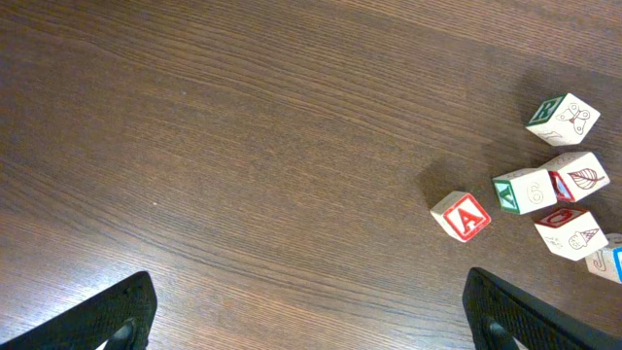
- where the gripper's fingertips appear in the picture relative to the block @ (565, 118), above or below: Below
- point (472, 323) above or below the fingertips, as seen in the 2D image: Below
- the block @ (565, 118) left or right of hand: Right
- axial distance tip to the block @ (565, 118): 0.174 meters
